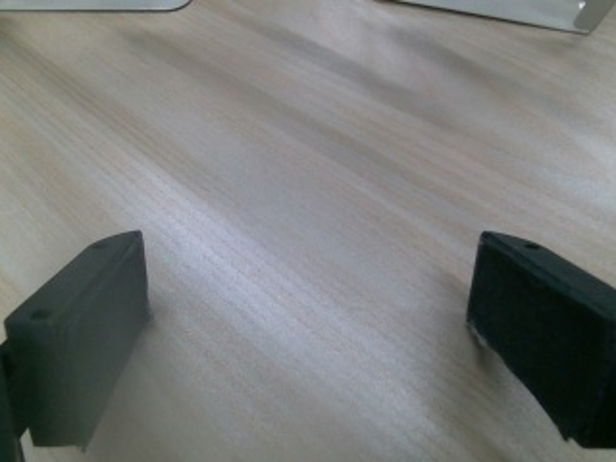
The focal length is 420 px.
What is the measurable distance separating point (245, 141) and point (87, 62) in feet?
0.224

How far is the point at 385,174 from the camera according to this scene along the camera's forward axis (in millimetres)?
127

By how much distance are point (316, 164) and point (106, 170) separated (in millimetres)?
63

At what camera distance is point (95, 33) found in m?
0.150

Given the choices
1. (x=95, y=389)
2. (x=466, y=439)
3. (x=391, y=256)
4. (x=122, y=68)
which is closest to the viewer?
(x=95, y=389)

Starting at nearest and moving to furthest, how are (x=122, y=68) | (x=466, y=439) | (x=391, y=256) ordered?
(x=466, y=439), (x=391, y=256), (x=122, y=68)

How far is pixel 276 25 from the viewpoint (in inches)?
6.19

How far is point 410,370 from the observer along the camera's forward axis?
0.328 feet

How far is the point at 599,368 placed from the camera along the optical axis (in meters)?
0.064

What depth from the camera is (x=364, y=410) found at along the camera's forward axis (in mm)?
95

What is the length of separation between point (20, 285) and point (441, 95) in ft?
0.458

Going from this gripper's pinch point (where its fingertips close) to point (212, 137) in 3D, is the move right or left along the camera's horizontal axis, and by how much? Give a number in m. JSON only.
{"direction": "left", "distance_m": 0.029}

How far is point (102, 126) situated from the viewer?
12.9cm

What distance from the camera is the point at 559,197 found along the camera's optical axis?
0.416 ft

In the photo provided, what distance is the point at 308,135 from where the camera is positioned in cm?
13.2

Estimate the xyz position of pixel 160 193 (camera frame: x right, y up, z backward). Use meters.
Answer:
(-0.043, 0.011, -0.118)

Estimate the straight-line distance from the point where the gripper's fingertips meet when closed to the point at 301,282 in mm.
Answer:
8

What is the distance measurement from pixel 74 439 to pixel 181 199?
7.1 centimetres

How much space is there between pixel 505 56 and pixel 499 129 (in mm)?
36

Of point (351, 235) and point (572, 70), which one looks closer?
point (351, 235)

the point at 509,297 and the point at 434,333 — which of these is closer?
the point at 509,297

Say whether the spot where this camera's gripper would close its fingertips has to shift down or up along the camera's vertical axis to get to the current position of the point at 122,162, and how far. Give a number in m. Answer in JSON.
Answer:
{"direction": "up", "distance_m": 0.027}

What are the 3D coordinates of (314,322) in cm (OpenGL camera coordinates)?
(0.1, -2.3, -10.4)

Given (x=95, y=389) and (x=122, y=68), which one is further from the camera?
(x=122, y=68)

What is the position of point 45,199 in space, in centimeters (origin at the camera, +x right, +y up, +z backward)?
(-7.6, 0.9, -11.5)

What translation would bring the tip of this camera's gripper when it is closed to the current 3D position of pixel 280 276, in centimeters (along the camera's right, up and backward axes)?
(-0.7, -0.5, 0.4)

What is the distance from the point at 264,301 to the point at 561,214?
3.43 inches
